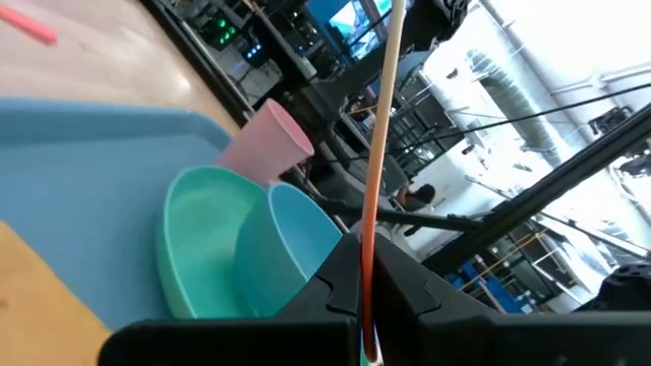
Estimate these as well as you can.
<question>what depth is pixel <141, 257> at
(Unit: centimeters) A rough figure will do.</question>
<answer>23</answer>
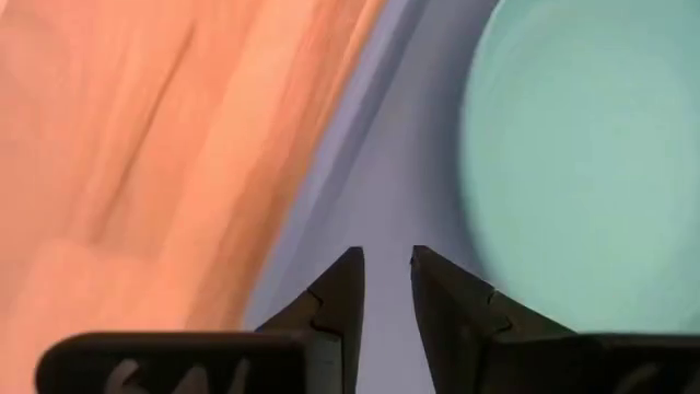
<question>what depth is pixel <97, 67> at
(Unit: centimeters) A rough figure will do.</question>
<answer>15</answer>
